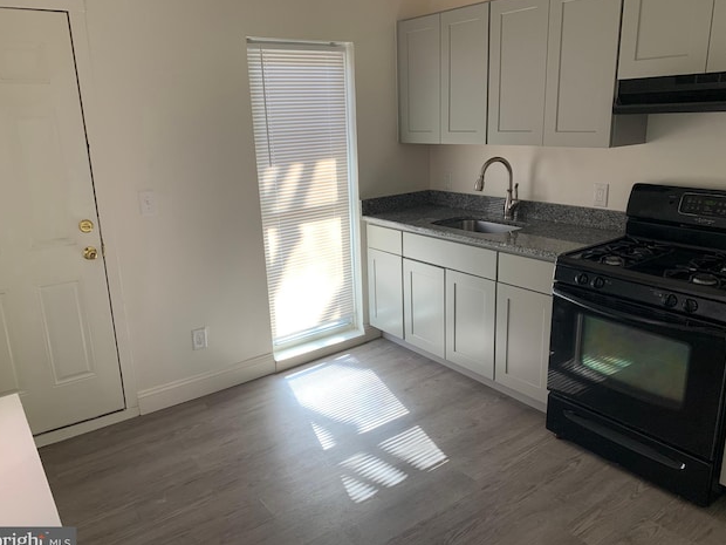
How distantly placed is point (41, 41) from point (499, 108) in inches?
92.7

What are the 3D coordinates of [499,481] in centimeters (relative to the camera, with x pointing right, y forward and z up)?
(61, 247, -94)

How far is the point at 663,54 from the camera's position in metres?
2.40

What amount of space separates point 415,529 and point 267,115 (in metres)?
2.42

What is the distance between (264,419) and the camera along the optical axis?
3.06 meters

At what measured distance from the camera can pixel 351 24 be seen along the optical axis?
137 inches

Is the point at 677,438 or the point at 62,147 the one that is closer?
the point at 677,438

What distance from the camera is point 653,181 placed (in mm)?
2864

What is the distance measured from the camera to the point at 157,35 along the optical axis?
282 cm

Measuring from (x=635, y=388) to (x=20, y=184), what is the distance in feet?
9.70

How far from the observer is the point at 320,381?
3477 mm

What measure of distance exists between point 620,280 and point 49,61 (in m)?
2.77

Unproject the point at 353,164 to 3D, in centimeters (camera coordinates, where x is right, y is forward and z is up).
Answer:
(-7, 378, 74)

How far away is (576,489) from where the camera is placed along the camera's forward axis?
2.40m

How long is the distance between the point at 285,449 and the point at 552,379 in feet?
4.52

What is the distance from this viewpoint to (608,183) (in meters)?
3.05

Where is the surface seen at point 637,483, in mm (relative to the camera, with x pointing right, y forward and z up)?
(1211, 2429, -930)

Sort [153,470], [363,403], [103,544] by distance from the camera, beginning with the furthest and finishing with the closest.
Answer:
[363,403], [153,470], [103,544]

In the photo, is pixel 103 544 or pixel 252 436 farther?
pixel 252 436

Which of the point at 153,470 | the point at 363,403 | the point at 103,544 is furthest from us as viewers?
the point at 363,403

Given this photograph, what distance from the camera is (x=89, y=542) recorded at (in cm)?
218

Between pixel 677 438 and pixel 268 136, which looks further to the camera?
pixel 268 136

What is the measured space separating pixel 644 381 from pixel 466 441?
896 mm
